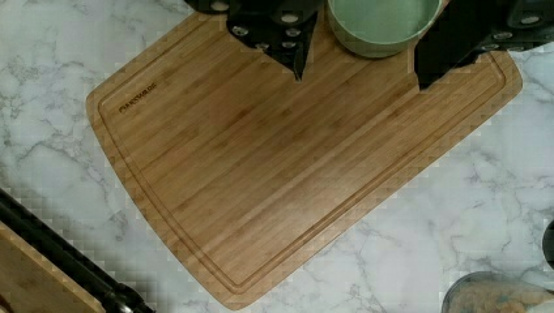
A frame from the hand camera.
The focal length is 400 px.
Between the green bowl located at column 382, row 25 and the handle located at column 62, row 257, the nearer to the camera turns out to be the handle.
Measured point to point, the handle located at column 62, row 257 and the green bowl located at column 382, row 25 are 15in apart.
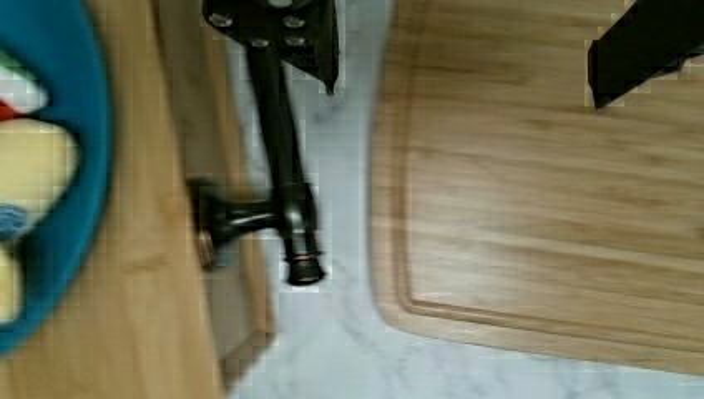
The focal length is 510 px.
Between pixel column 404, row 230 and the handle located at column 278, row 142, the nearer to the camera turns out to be the handle located at column 278, row 142.
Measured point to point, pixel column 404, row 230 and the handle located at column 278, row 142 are 4in apart.
